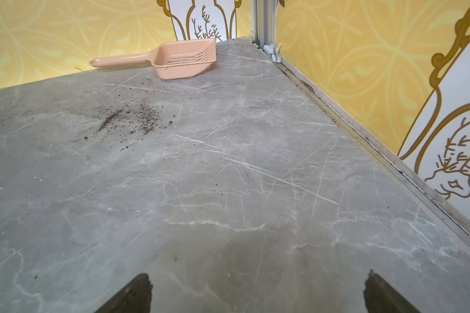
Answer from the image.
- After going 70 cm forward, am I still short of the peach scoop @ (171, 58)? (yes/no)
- no
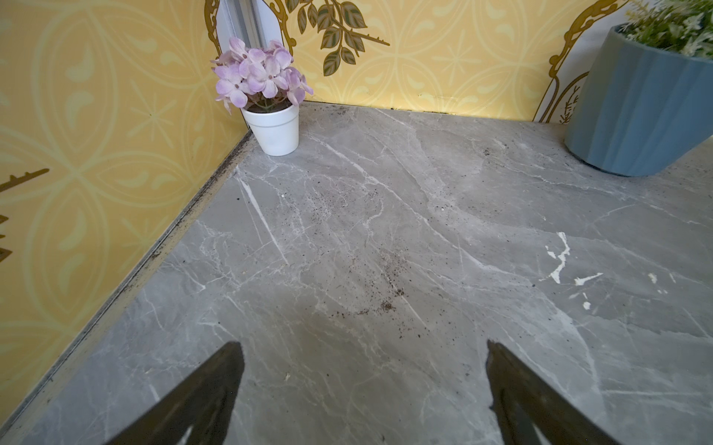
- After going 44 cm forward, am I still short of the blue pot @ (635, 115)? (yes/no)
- no
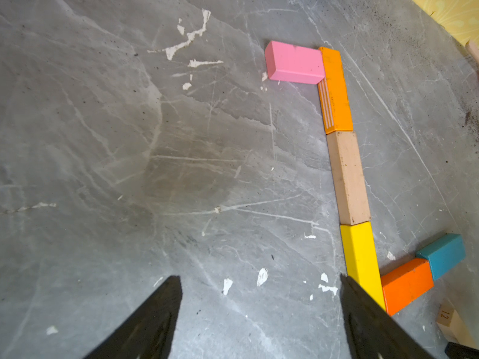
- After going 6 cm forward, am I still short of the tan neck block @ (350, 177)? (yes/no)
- yes
